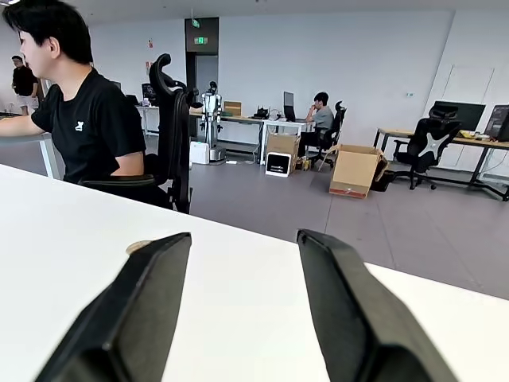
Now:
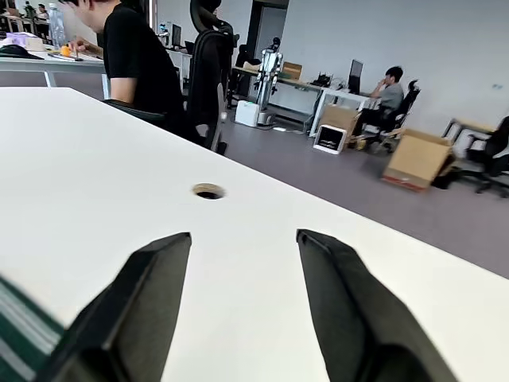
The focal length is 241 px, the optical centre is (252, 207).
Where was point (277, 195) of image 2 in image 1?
[216, 237]
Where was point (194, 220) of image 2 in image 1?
hidden
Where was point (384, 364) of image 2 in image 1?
on the gripper
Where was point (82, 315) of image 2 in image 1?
on the gripper
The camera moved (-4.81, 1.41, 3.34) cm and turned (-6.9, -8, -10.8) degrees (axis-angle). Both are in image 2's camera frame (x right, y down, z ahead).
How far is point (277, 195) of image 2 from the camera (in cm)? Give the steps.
Match in image 1: (216, 237)
Lens distortion: small
Without the rotation = (216, 237) rotated by (6.9, 8, 10.8) degrees = (248, 204)
Parallax in x = 248 - 277 = -29 px
Pixels from centre = 248 - 252 = -4 px
Depth = (focal length * move right - pixels from centre * move ahead) / parallax = (241 * (-4.81) - (-4) * 3.34) / (-29) = (-1159.21 - (-13.36)) / (-29) = -1145.85 / (-29) = 39.5 cm
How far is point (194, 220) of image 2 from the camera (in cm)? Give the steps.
Match in image 1: hidden, so can't triangulate
Estimated depth ~ 29.8 cm
